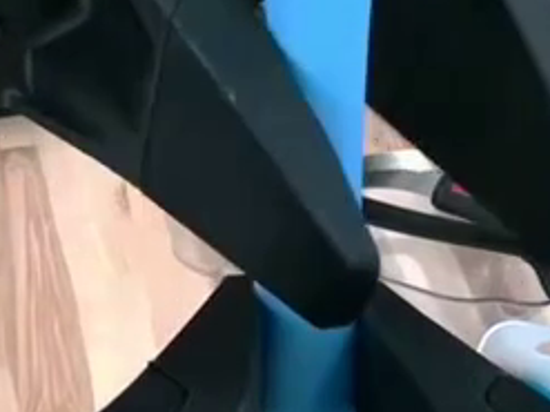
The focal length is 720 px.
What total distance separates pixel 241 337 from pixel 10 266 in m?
0.45

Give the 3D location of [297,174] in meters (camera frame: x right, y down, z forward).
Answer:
(0.002, -0.003, 0.074)

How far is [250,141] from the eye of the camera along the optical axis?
0.07 metres

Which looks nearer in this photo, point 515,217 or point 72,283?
point 515,217

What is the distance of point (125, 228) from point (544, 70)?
451 millimetres

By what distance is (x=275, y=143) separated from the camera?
0.245ft

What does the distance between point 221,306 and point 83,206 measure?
1.494 feet

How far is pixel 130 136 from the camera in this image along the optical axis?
0.09 metres

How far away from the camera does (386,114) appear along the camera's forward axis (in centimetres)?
12.8

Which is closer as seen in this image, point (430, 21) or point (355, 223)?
point (355, 223)

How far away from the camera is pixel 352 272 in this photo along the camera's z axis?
0.07 meters

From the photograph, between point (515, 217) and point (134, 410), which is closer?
point (134, 410)

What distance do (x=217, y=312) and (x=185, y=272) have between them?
420 mm

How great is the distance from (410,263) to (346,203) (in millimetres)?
458

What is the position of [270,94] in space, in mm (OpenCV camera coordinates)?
(-1, -12, 77)

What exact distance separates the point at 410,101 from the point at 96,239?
0.42 m

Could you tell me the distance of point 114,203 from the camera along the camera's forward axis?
53.1cm

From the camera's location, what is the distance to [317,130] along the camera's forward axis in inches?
3.03

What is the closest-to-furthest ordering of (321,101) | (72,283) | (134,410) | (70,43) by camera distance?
(134,410) → (321,101) → (70,43) → (72,283)

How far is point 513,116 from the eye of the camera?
99 mm

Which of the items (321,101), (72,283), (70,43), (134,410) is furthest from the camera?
(72,283)

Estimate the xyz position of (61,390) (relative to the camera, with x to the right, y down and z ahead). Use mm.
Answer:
(-135, 116, 453)

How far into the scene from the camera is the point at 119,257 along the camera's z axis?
0.51 m
